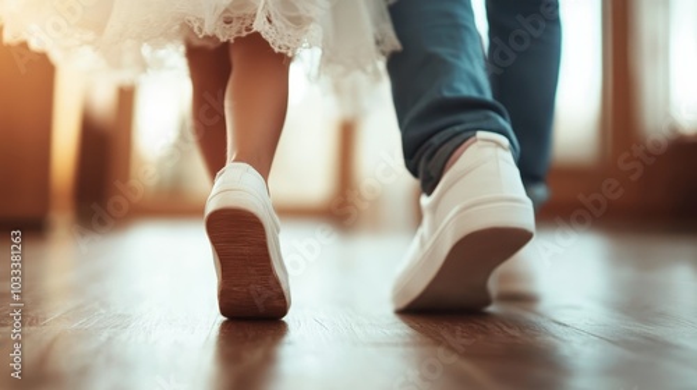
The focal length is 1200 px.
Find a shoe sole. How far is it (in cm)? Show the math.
Position in the image: (469, 259)
Opposite edges: (399, 311), (529, 205)
Apparent span = √((529 - 399)² + (311 - 205)²) = 168 px
True span ≈ 17.0 cm
Depth = focal length × true span / apparent span = 1200 × 17.0 / 168 = 121.4 cm
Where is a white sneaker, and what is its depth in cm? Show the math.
Position in the image: (466, 230)
Opposite edges: (425, 309), (509, 144)
Apparent span = √((509 - 425)² + (309 - 144)²) = 185 px
True span ≈ 18.8 cm
Depth = focal length × true span / apparent span = 1200 × 18.8 / 185 = 121.9 cm
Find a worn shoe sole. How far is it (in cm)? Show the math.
Position in the image: (244, 266)
Opposite edges: (225, 208), (262, 318)
Apparent span = √((262 - 225)² + (318 - 208)²) = 116 px
True span ≈ 11.0 cm
Depth = focal length × true span / apparent span = 1200 × 11.0 / 116 = 113.8 cm
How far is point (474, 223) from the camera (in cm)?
117.0
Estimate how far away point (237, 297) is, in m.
1.162
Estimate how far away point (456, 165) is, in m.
1.218
